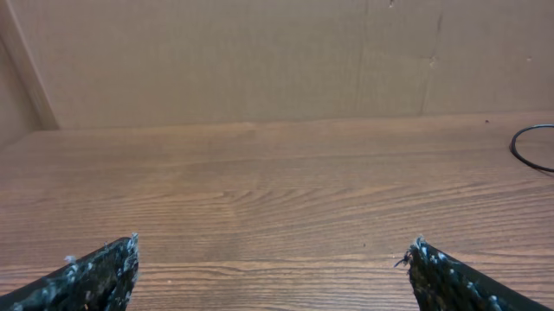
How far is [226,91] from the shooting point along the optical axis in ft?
1.955

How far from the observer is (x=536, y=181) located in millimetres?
397

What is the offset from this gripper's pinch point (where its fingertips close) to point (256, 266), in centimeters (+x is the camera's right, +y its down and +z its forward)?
(-2.1, 8.1, 19.7)

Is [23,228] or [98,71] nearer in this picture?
[23,228]

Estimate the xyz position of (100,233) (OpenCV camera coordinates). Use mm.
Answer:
(-217, 95, 342)

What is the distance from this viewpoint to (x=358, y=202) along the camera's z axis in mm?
374

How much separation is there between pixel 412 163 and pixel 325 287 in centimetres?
27.4

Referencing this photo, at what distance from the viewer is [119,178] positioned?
44.9cm

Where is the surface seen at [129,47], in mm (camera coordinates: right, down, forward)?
(-294, -216, 552)

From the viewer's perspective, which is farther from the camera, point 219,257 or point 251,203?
point 251,203

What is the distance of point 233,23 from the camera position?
1.750 ft

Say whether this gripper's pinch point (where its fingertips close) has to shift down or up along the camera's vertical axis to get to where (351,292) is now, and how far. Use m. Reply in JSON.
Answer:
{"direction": "down", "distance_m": 0.095}

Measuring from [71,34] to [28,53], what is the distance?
0.105 meters

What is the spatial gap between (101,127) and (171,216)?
402 mm

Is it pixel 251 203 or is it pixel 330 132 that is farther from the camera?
pixel 330 132

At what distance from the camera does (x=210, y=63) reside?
1.864ft

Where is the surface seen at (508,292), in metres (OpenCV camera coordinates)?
(0.052, 0.031, 0.063)

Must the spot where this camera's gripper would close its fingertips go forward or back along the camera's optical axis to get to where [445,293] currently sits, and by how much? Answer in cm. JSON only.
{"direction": "back", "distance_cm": 1.8}

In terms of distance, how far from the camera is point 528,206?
0.352 meters

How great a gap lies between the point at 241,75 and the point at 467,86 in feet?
1.583

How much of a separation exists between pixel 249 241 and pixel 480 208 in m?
0.293

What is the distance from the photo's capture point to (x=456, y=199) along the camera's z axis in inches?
14.52

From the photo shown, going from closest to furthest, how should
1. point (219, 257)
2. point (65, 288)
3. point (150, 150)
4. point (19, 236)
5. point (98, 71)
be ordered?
point (65, 288), point (219, 257), point (19, 236), point (150, 150), point (98, 71)

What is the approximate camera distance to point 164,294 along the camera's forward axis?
26.9 centimetres

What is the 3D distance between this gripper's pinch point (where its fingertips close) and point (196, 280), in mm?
222

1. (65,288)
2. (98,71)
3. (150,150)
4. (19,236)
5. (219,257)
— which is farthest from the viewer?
(98,71)

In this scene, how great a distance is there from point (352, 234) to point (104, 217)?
31.9cm
